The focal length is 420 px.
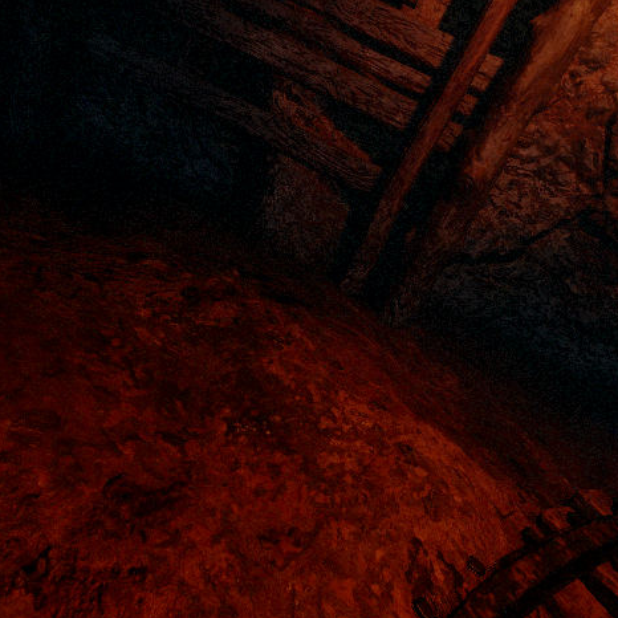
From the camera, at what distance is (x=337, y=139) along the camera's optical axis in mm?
3417

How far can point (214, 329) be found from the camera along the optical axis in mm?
2083

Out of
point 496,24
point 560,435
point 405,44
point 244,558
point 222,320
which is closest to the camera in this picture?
point 244,558

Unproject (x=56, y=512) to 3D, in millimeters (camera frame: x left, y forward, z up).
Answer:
(601, 1043, -476)

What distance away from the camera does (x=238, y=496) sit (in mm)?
1410

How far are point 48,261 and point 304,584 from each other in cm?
163

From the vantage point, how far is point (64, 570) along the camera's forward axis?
0.95 m

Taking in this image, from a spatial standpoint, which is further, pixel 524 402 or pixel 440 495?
pixel 524 402

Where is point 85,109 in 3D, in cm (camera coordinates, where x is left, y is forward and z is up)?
(214, 380, 191)

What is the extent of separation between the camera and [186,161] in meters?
4.08

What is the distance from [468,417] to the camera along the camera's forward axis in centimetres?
287

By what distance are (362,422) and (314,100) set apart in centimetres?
254

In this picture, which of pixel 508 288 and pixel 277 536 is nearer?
pixel 277 536

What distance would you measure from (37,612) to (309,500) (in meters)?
0.80

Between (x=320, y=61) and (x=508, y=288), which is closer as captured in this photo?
(x=320, y=61)

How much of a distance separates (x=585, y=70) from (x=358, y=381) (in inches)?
124

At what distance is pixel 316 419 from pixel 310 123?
8.08ft

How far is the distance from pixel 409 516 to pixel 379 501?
0.11 m

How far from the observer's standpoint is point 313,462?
1615 millimetres

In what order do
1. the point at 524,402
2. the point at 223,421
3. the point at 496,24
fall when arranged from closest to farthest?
the point at 223,421 → the point at 496,24 → the point at 524,402

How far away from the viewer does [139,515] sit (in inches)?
44.9

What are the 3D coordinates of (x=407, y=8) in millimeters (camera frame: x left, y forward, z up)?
(-762, 3076, 2325)

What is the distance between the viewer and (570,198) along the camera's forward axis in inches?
151
